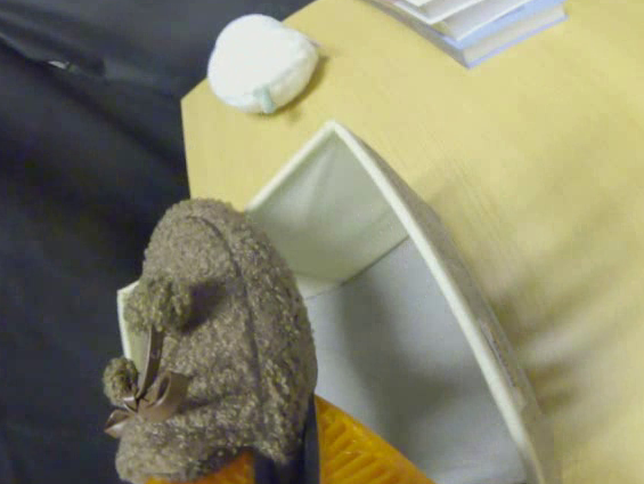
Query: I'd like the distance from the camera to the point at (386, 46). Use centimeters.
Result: 38.8 cm.
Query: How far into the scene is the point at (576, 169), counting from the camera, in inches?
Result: 9.7 in.
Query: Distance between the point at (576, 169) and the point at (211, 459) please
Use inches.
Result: 12.6 in.
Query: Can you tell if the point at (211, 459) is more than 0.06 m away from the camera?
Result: Yes.
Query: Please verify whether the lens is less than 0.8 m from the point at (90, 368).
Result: Yes.
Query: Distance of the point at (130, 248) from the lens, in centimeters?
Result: 52.2 cm.
